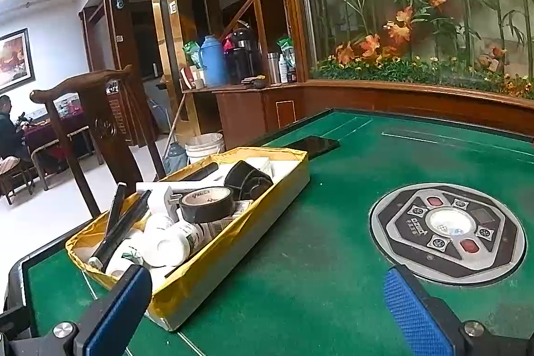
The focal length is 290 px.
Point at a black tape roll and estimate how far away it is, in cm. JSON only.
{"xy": [205, 205], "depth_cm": 27.4}
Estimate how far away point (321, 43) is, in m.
1.451
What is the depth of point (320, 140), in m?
0.538
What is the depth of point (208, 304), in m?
0.229
